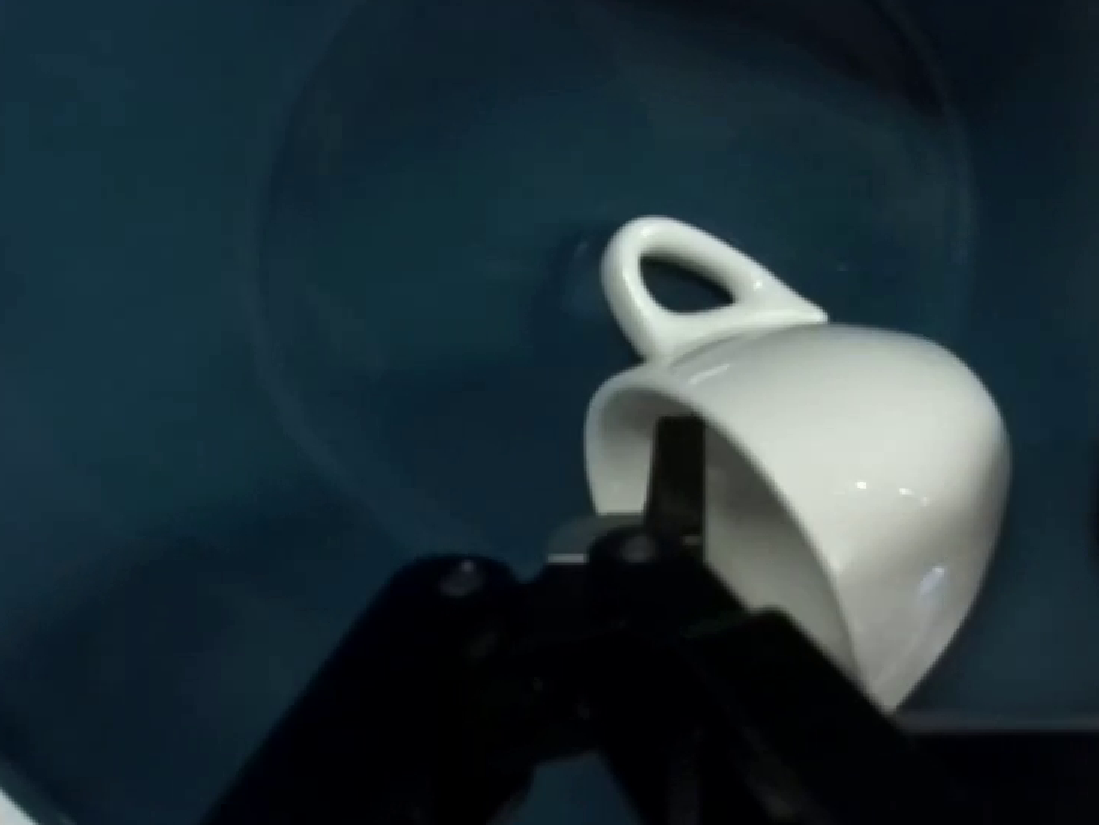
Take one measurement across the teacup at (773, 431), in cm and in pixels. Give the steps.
Actual size ≈ 6.6 cm
Edge pixels: (621, 328), (983, 574)
Size in the image = √((983 - 621)² + (574 - 328)²) = 438 px
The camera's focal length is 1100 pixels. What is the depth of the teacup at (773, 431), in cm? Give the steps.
Depth = focal length · actual size / size in the image = 1100 · 6.6 / 438 = 16.6 cm
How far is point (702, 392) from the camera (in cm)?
15.3
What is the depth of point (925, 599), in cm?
15.6
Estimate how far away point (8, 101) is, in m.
0.11
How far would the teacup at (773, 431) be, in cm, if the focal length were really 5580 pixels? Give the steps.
Depth = focal length · actual size / size in the image = 5580 · 6.6 / 438 = 84.1 cm
